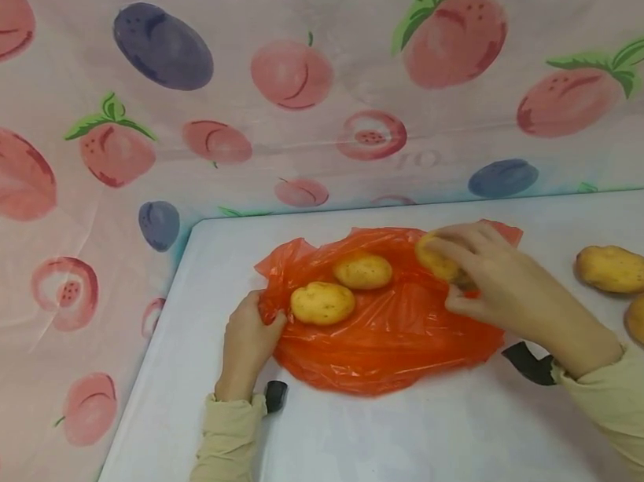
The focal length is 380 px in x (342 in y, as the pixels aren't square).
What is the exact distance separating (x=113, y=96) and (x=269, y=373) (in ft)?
1.506

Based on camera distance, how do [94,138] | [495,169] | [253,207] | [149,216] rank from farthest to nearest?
[253,207] → [149,216] → [495,169] → [94,138]

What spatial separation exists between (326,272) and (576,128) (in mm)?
398

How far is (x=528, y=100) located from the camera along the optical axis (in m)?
0.464

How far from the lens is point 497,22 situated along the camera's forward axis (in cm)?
38.2

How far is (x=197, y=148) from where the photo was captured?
56.3 centimetres

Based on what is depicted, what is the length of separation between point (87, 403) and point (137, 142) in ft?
1.309

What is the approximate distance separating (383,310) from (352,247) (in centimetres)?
11.3

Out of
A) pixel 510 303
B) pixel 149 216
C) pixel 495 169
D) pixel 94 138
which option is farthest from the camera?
pixel 149 216

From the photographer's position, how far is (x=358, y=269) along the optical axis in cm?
54.6

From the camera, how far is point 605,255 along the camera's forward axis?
19.39 inches

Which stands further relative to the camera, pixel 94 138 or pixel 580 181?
pixel 580 181

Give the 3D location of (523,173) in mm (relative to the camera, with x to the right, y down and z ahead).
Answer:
(313, -117, 586)

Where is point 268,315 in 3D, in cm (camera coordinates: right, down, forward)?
(-7.7, 11.8, 53.7)

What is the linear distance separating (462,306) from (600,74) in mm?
336

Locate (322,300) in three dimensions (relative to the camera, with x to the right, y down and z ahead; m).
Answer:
(0.000, 0.092, 0.523)

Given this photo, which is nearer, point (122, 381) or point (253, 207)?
point (122, 381)

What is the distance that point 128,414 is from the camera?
0.527 m

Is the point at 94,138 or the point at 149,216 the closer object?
the point at 94,138

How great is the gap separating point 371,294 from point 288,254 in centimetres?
14.4

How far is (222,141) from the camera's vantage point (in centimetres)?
54.4

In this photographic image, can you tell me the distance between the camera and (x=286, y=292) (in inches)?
21.46

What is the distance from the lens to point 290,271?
545 mm
